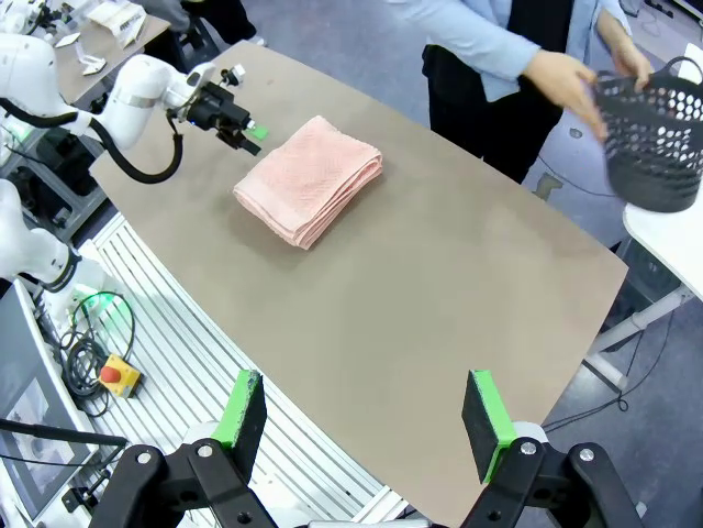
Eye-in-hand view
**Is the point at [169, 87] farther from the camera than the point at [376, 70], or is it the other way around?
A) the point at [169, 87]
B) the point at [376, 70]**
B

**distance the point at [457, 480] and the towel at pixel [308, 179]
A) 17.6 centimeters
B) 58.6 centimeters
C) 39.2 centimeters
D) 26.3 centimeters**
B

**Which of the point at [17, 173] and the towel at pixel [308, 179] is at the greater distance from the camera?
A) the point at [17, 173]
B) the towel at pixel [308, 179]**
A

